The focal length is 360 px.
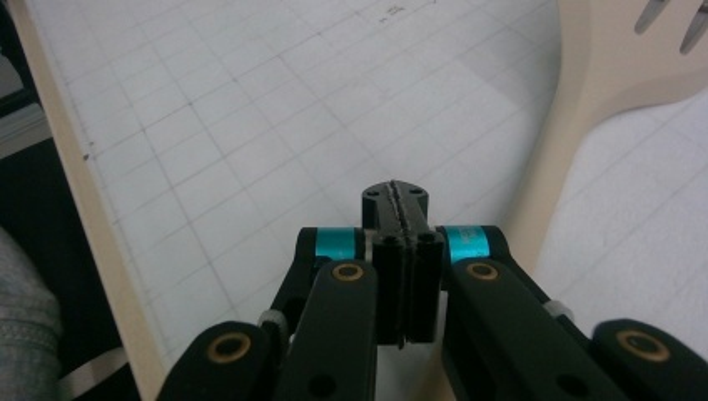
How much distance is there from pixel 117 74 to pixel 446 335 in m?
0.201

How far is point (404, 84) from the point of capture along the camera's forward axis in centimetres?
15.9

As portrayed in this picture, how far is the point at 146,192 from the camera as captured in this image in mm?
146

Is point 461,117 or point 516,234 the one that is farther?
point 461,117

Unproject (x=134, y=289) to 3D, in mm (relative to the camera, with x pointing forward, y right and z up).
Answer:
(127, -77, -32)

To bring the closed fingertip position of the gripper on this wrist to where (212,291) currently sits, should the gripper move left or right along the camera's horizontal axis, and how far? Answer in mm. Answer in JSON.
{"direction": "left", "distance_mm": 57}

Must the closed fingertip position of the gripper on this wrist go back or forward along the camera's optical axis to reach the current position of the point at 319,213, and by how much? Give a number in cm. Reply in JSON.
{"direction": "forward", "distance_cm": 2.1}

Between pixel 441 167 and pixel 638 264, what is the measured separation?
69 millimetres

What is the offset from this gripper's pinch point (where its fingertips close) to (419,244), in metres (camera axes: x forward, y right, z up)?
(-0.041, 0.004, -0.002)

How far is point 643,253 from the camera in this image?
4.50 inches

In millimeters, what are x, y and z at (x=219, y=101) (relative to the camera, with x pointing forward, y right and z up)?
(167, -62, 46)

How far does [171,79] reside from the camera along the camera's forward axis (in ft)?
0.583

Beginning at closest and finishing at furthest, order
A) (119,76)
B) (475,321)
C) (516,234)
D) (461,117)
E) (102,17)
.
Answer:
(475,321)
(516,234)
(461,117)
(119,76)
(102,17)

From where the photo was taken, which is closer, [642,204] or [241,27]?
[642,204]

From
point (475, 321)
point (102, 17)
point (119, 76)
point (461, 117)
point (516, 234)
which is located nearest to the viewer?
point (475, 321)

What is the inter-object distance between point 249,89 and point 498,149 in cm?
11.3

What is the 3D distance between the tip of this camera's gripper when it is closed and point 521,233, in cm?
4.7

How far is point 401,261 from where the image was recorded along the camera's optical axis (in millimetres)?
72

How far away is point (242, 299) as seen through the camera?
0.121 metres

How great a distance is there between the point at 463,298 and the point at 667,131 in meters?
0.131

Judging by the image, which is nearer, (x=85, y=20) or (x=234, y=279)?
(x=234, y=279)

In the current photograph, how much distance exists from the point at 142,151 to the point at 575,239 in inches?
6.79

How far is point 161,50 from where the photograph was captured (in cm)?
19.0

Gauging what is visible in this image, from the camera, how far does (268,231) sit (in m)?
0.132

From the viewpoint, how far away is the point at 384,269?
0.239ft

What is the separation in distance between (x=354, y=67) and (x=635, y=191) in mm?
121

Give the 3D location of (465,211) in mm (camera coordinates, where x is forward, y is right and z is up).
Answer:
(127, 39, -4)
